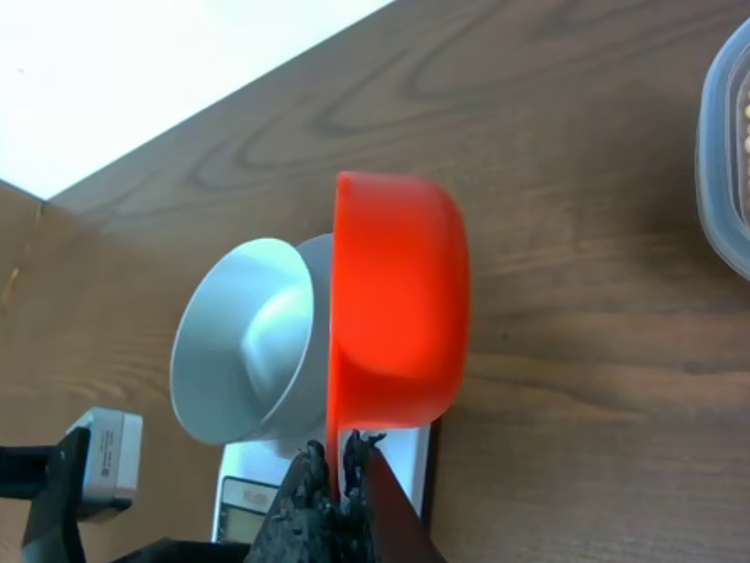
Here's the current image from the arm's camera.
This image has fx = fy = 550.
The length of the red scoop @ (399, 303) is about 4.7 cm.
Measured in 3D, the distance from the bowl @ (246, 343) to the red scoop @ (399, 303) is 27.7 cm.
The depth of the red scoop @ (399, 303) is 9.0 cm.
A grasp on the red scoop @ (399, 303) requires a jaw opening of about 2.4 cm.
